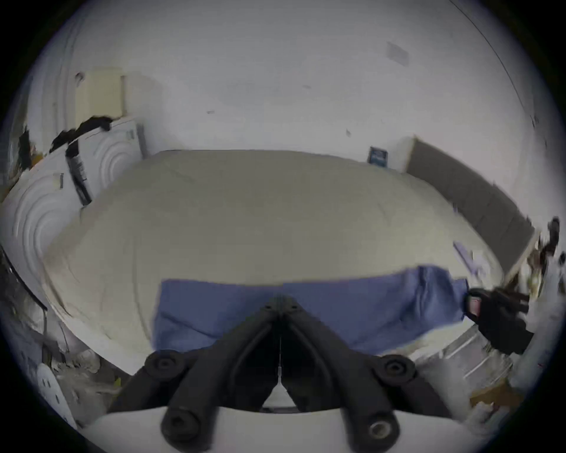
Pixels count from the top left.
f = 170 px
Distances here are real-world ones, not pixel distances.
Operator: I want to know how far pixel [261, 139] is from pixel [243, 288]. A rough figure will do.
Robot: About 106 centimeters.
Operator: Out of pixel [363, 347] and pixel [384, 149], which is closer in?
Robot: Pixel [363, 347].
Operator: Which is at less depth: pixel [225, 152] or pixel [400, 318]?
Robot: Pixel [400, 318].
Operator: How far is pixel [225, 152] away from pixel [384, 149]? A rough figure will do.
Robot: About 121 centimeters.
